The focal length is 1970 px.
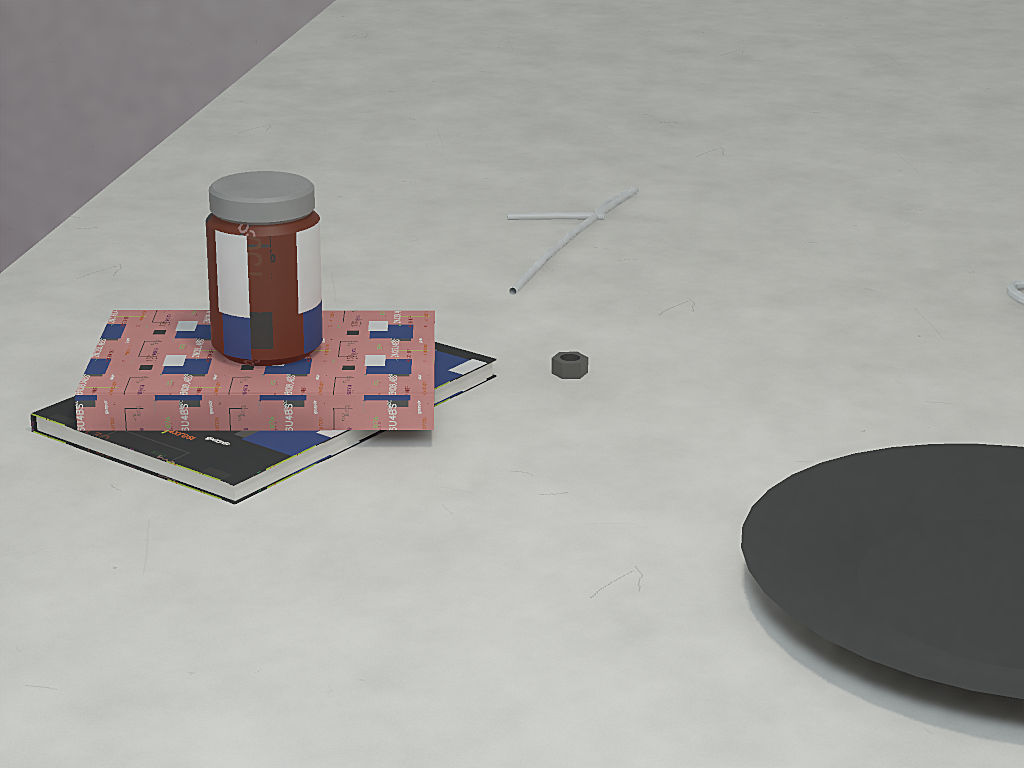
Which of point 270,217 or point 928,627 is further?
point 270,217

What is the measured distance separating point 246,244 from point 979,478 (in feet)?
1.34

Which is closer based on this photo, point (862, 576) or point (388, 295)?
point (862, 576)

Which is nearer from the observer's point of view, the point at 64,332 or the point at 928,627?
the point at 928,627

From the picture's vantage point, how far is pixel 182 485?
1.03m

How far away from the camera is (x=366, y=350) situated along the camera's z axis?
3.683 feet

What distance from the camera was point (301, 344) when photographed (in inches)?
43.15

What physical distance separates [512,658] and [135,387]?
30.9 centimetres

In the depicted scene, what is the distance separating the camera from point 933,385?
1.17 m

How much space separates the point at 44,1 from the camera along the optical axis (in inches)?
136.32

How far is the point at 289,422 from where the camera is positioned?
3.503 ft

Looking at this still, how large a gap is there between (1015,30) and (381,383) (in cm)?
129.4

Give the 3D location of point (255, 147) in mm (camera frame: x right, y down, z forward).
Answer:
(-216, -199, 1655)

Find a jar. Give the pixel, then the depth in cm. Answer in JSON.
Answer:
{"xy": [264, 268], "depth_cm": 107.0}

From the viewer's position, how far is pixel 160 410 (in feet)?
3.49

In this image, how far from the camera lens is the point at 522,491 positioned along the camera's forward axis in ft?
3.37

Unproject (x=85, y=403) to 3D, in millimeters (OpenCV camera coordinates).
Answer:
(-230, 10, 1060)

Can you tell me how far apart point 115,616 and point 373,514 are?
15.6cm
